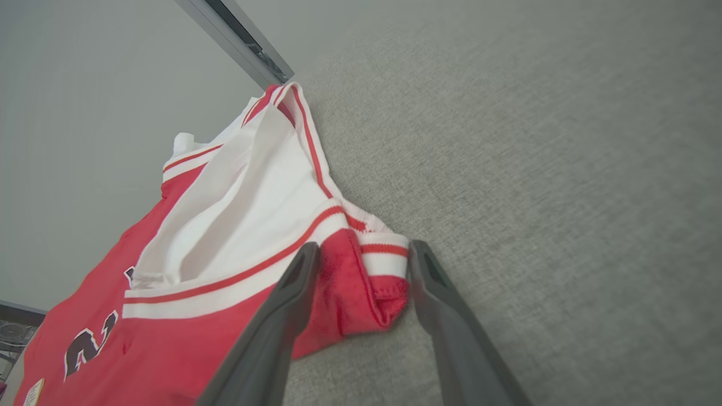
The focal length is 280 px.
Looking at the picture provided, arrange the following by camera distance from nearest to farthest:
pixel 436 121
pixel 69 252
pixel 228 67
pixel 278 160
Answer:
1. pixel 436 121
2. pixel 278 160
3. pixel 228 67
4. pixel 69 252

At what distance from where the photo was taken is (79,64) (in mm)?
451

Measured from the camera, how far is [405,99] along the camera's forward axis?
6.35 inches

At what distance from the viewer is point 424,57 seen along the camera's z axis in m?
0.174

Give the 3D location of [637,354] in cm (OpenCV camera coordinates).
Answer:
(6.7, 3.7, 6.4)

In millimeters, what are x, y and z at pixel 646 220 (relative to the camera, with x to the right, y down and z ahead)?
(81, 5, 75)

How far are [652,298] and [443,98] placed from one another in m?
0.113

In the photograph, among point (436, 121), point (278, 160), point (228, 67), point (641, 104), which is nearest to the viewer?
point (641, 104)

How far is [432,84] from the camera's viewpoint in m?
0.156

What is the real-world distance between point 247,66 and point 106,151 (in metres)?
0.341

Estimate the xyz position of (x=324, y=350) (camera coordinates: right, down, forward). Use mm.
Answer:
(-14, 57, 106)

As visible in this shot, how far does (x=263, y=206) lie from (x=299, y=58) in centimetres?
48.7

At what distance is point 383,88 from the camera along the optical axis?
0.594 ft

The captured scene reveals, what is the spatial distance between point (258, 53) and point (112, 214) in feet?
1.692

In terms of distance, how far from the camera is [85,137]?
0.523 metres

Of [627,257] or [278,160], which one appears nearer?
[627,257]

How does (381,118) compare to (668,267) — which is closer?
(668,267)

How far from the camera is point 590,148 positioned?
0.093m

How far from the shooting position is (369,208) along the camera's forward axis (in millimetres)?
131

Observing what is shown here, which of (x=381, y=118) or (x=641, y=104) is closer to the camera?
(x=641, y=104)

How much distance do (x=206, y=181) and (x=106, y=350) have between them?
129 mm

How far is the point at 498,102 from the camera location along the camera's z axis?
12.4 centimetres

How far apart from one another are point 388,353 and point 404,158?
0.277 ft
